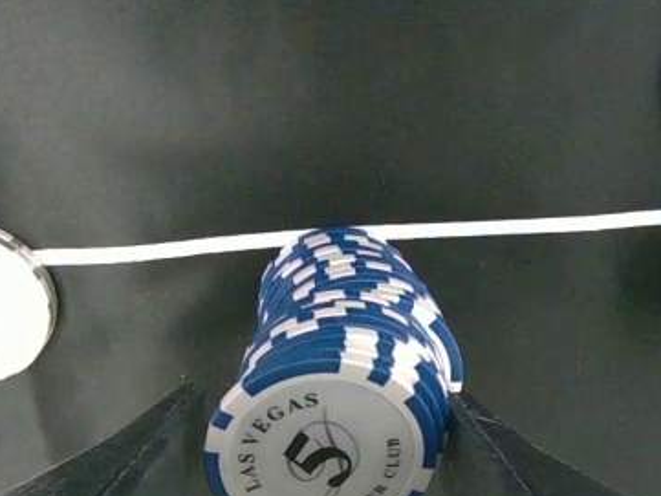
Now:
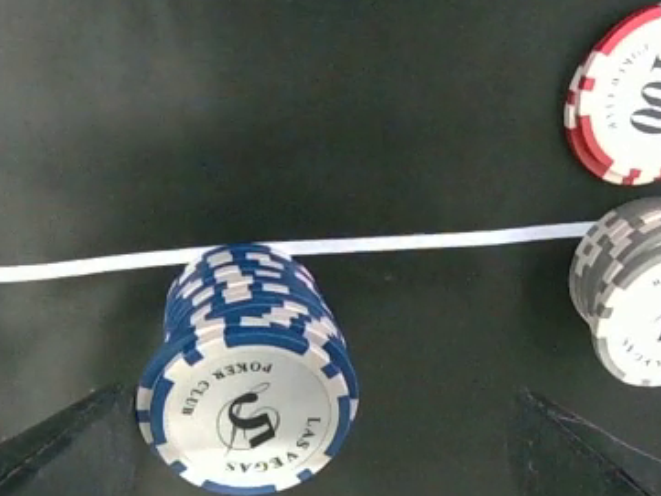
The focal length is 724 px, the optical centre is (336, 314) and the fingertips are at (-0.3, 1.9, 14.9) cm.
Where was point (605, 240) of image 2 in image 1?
out of view
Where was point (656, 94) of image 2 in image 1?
out of view
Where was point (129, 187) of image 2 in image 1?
[228, 169]
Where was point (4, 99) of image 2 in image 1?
[111, 81]
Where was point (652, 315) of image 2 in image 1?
out of view
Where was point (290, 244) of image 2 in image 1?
[386, 228]
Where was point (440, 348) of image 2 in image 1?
[532, 337]
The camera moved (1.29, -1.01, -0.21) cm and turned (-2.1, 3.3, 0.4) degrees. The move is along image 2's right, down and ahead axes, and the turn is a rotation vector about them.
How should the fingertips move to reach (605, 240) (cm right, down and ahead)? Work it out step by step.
Same point in image 1: out of view, so can't triangulate
Estimated depth ≈ 17.9 cm
Right of the camera = (x - centre x) · depth / focal length = (605 - 336) · 17.9 / 724 = 6.7 cm
Down from the camera = (y - centre y) · depth / focal length = (240 - 314) · 17.9 / 724 = -1.8 cm
From the fingertips = (right, down, depth) - fingertips = (6.7, -1.8, 17.9) - (-0.3, 1.9, 14.9) = (7.0, -3.7, 3.0) cm
If I closed now, would that point be between the fingertips? no
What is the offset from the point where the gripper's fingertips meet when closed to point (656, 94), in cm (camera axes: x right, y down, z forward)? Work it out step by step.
Same point in image 1: out of view, so can't triangulate
Estimated depth ≈ 16.5 cm
Right of the camera = (x - centre x) · depth / focal length = (656 - 336) · 16.5 / 724 = 7.3 cm
Down from the camera = (y - centre y) · depth / focal length = (94 - 314) · 16.5 / 724 = -5.0 cm
From the fingertips = (right, down, depth) - fingertips = (7.3, -5.0, 16.5) - (-0.3, 1.9, 14.9) = (7.6, -6.9, 1.6) cm
If I closed now, would that point be between the fingertips? no
